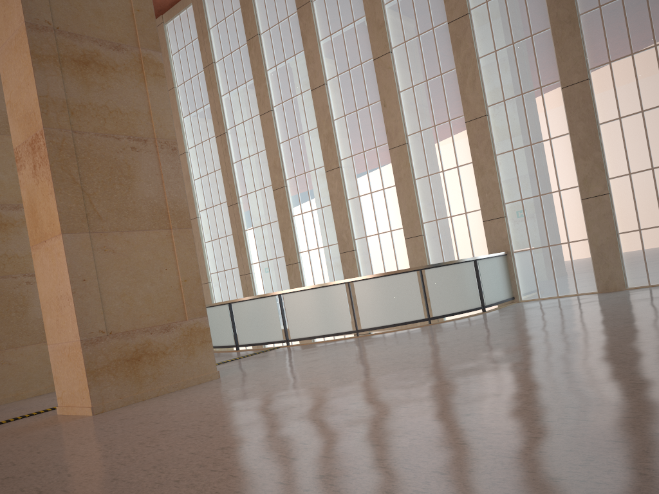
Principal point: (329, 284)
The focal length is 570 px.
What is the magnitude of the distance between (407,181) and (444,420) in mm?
16383

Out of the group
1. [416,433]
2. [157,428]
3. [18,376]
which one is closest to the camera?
[416,433]

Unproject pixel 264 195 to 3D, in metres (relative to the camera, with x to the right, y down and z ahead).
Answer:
(-3.08, -4.17, 26.85)

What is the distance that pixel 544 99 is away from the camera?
18144mm

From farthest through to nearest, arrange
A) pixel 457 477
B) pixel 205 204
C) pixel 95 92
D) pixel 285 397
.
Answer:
pixel 205 204
pixel 95 92
pixel 285 397
pixel 457 477

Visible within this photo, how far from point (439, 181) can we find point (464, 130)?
1.99m

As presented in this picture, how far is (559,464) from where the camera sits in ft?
14.3

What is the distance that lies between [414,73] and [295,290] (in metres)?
9.62

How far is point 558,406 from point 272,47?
23312 mm

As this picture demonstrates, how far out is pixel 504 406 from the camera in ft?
20.6

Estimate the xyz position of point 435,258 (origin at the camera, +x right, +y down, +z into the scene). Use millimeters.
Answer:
(3963, -952, 21317)

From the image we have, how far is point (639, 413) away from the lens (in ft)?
17.2

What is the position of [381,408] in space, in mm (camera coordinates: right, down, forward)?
(666, 1582, 7233)

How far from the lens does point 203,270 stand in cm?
3024

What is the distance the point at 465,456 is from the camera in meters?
4.91

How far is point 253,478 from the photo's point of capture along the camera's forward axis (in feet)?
17.4

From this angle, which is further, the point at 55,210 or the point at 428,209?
the point at 428,209

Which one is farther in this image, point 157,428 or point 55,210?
point 55,210

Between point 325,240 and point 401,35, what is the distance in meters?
8.64

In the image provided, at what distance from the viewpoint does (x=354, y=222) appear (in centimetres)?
2356

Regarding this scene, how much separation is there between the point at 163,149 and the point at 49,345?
16.0 ft

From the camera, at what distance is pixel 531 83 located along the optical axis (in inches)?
722

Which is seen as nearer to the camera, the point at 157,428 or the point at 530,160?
the point at 157,428
